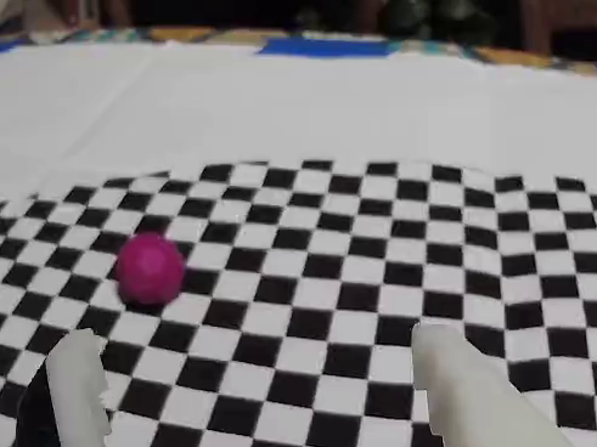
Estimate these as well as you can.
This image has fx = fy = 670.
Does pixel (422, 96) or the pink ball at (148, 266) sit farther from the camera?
Pixel (422, 96).
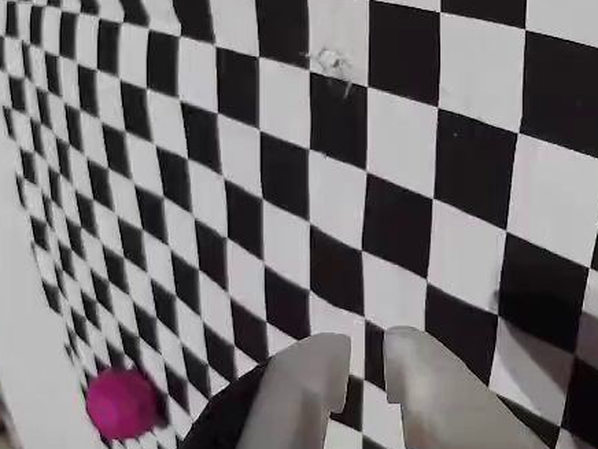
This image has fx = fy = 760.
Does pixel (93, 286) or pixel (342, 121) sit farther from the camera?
Pixel (93, 286).
